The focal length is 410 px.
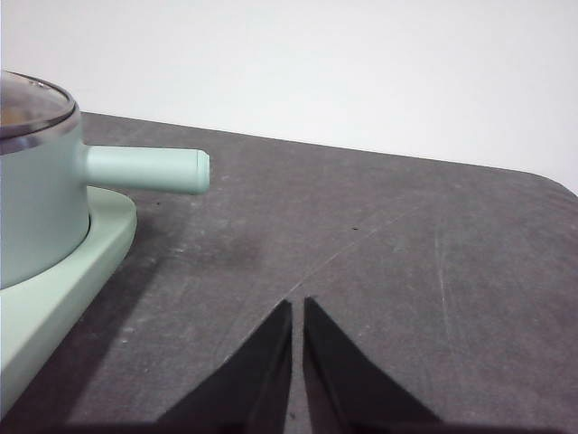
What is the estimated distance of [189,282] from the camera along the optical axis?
1.147 ft

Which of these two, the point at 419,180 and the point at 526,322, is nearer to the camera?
the point at 526,322

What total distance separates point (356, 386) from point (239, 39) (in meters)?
0.668

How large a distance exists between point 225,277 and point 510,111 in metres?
0.576

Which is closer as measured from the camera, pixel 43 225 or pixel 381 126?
pixel 43 225

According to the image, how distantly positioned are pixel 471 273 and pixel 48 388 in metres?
0.373

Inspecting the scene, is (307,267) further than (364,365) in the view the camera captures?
Yes

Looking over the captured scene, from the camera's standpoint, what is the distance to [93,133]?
0.630 meters

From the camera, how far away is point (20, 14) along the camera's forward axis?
0.649m

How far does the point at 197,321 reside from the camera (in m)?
0.311

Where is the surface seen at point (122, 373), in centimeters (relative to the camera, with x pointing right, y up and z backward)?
(-11.1, -10.1, -26.2)

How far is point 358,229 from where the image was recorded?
47.2 cm

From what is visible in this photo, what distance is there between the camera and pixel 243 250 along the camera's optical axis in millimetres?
402

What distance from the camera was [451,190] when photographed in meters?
0.614

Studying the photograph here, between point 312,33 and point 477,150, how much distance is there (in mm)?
348

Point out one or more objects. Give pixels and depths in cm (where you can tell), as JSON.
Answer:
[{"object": "table", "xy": [379, 254], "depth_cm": 42.8}, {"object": "steamer", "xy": [36, 208], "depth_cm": 23.6}, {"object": "lid", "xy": [27, 103]}]

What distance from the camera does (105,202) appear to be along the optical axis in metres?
0.333

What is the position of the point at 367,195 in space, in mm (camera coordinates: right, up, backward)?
(98, 28, -559)
